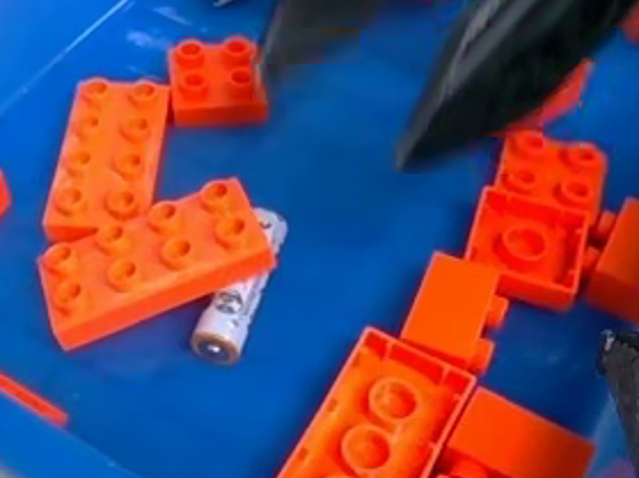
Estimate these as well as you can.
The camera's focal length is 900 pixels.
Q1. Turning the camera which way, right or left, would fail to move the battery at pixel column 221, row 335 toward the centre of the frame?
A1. right

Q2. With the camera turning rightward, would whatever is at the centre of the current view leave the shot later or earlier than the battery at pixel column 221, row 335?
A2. later

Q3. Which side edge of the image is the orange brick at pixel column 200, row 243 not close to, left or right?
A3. right

